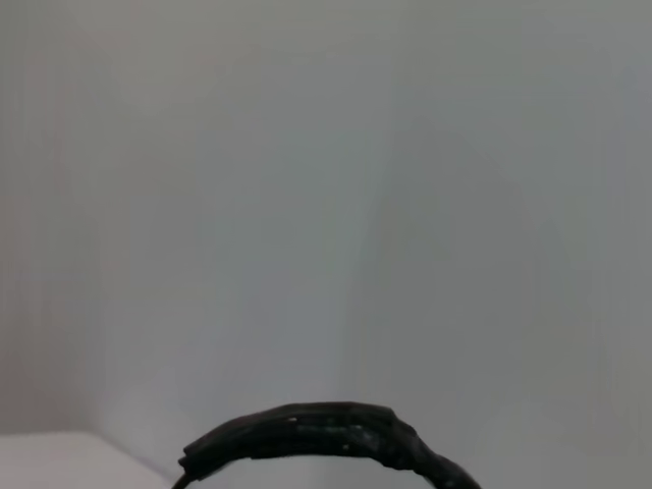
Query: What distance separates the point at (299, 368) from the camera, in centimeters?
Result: around 61.4 centimeters
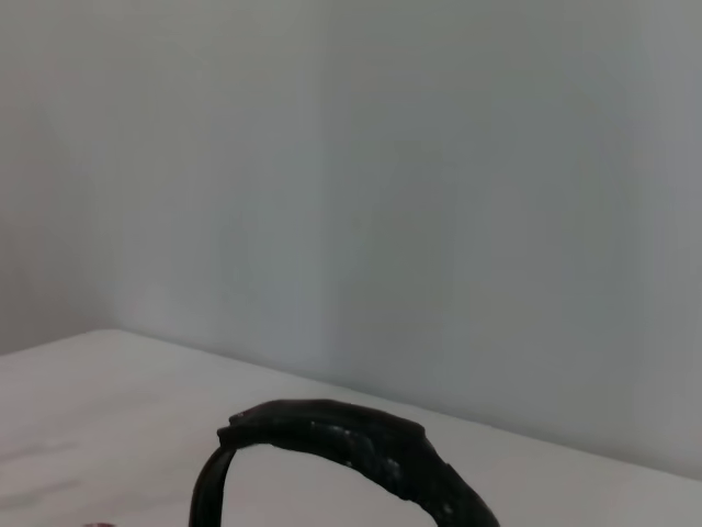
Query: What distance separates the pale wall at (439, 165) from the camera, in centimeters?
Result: around 52.3 centimeters
